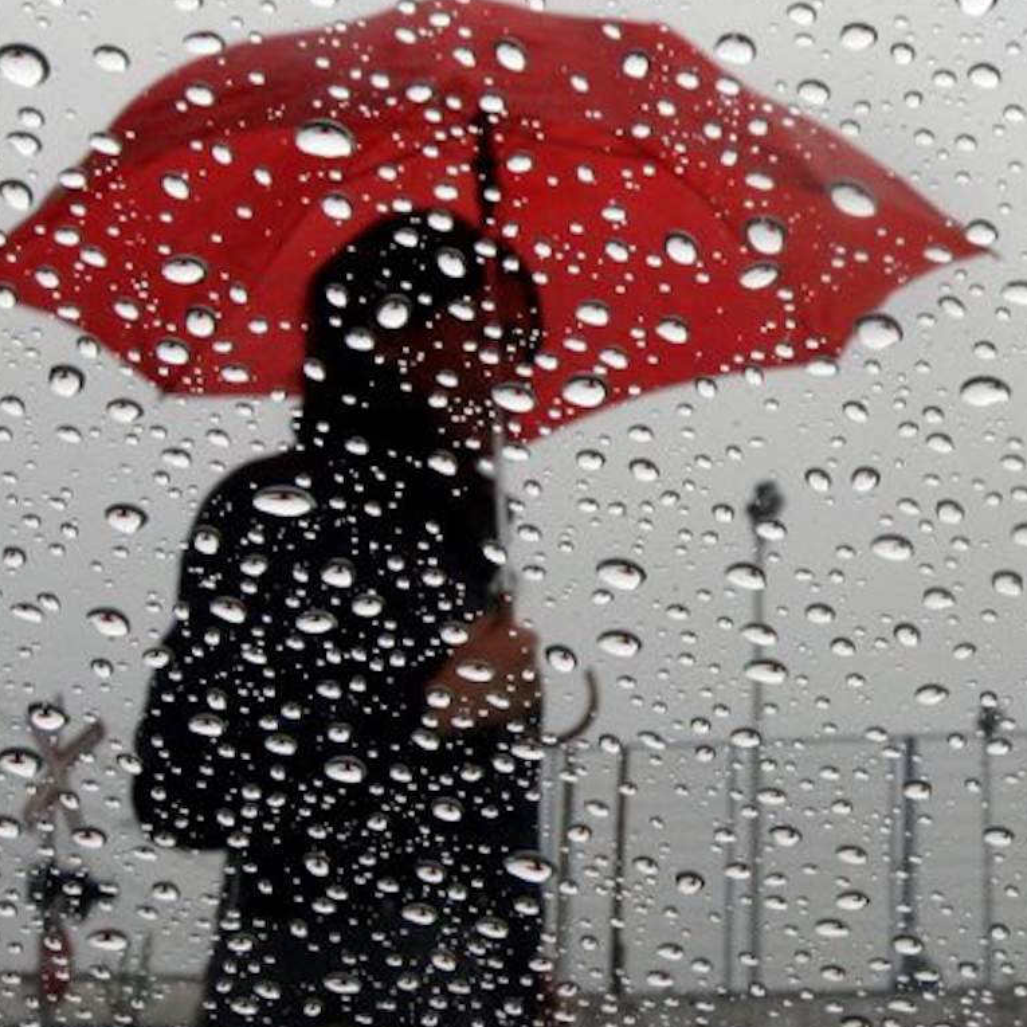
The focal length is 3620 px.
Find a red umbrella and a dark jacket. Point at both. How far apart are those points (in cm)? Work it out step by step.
Red umbrella: pixel (490, 148), depth ≈ 385.0 cm
Dark jacket: pixel (351, 863), depth ≈ 394.8 cm
Gap in the image plane ≈ 78.6 cm
Depth gap = 394.8 − 385.0 = 9.8 cm
Straight-line distance = √(gap in the image plane² + depth gap²) = √(78.6² + 9.8²) = 79.2 cm
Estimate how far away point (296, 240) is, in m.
3.887
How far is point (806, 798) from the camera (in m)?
3.934
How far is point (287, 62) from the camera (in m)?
3.812
